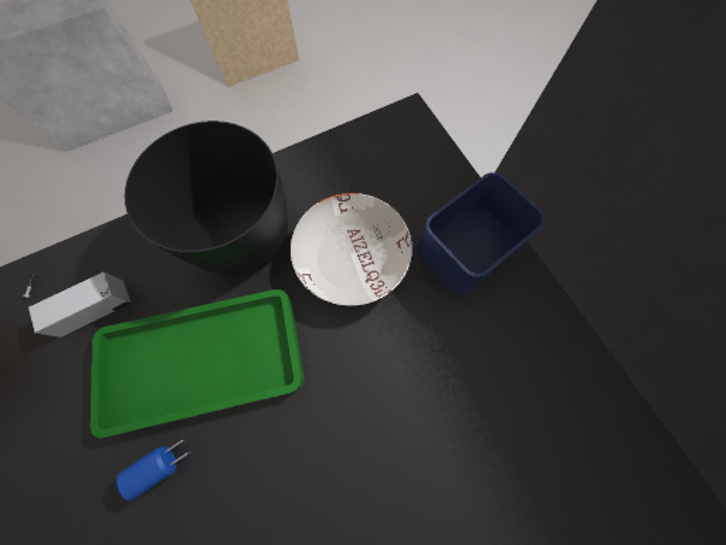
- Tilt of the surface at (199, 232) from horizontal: 1 deg
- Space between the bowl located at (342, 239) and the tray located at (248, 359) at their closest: 2.3 cm
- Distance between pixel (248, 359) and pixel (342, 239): 16.9 cm
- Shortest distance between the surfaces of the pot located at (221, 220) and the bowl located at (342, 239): 1.1 cm
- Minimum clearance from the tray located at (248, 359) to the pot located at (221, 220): 2.7 cm
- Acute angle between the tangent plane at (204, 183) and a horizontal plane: 81 deg
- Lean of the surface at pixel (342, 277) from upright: 90 deg
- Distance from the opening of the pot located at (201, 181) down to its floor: 10.0 cm
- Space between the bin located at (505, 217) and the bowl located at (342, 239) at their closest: 1.1 cm
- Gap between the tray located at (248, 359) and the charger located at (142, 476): 1.9 cm
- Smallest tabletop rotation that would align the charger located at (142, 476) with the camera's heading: 57 deg
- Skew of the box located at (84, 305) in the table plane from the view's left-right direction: 29 deg
